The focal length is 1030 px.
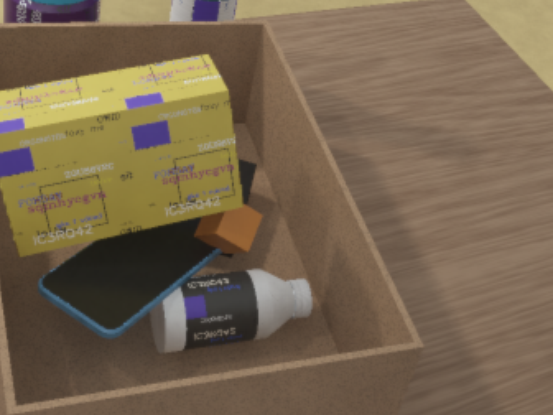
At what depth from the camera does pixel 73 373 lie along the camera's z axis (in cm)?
77.3

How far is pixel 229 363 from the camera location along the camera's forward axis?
31.47 inches

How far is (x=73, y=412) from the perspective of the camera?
62.0 centimetres

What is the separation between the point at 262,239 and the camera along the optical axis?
0.900 m

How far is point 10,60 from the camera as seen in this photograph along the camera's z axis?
0.889 metres

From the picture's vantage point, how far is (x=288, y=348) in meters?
0.818

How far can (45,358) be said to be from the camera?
2.556ft
